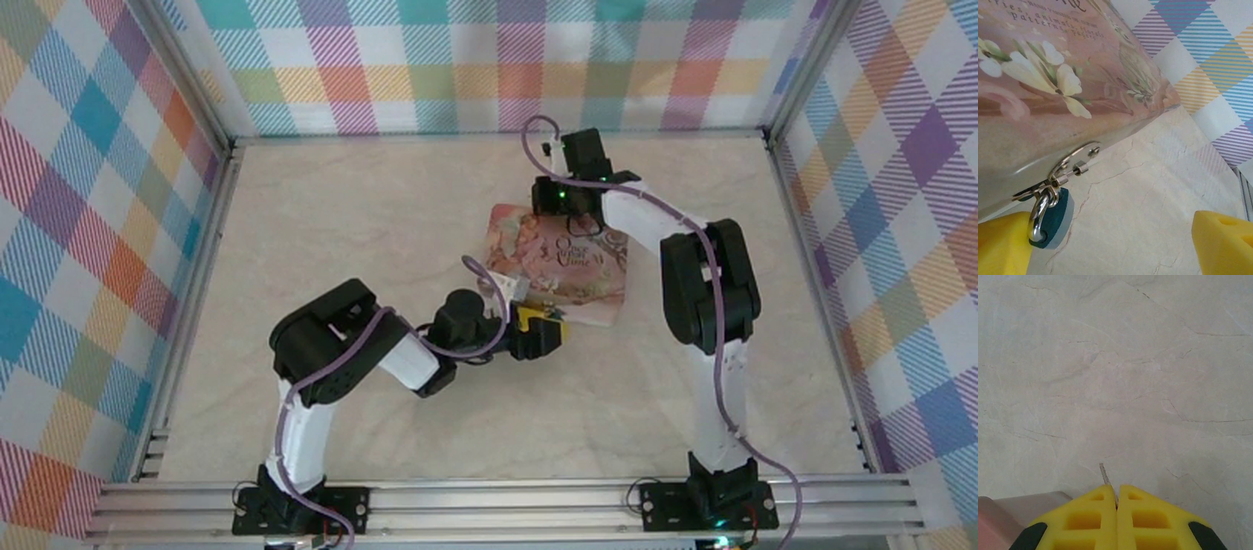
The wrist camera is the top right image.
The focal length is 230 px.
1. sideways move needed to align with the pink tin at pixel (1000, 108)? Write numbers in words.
Left three centimetres
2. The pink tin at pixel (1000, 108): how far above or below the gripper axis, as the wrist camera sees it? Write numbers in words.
Up five centimetres
